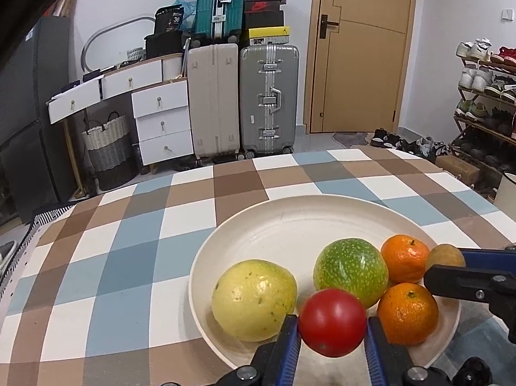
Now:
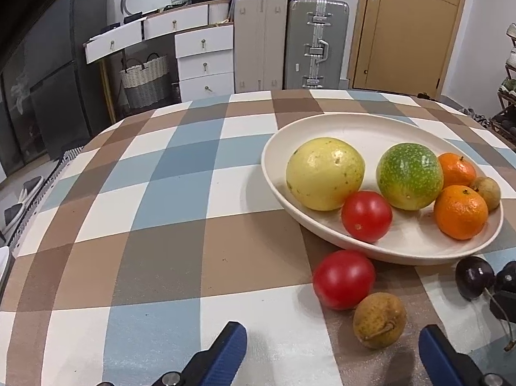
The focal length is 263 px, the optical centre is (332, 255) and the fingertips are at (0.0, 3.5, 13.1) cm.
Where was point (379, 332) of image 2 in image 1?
out of view
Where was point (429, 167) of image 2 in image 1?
[370, 265]
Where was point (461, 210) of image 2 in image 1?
[406, 317]
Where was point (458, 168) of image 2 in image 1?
[409, 254]
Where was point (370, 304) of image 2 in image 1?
out of view
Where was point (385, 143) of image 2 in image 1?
[327, 226]
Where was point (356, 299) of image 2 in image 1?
out of view
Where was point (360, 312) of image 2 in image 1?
out of view
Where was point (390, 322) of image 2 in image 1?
out of view
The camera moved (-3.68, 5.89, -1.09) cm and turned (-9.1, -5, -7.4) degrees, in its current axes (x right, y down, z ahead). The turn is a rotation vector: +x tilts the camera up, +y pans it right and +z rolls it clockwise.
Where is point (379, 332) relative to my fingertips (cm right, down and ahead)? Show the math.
Same point in image 1: out of view, so can't triangulate
Depth by eye ≈ 12.7 cm
Right of the camera ≈ 2.4 cm
Down from the camera ≈ 3.9 cm
Offset = (right, down, depth) − fingertips = (2.4, 3.9, 12.7) − (0.0, 3.5, 13.1) = (2.4, 0.4, -0.4) cm
Between the fingers? maybe
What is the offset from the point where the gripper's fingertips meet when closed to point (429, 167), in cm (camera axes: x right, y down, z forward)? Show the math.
Same point in image 1: (370, 265)
Lens distortion: too large to triangulate
Depth by eye ≈ 18.6 cm
Right of the camera ≈ 7.5 cm
Down from the camera ≈ -6.8 cm
Offset = (right, down, depth) − fingertips = (7.5, -6.8, 18.6) − (0.0, 3.5, 13.1) = (7.5, -10.3, 5.5) cm
Between the fingers? no
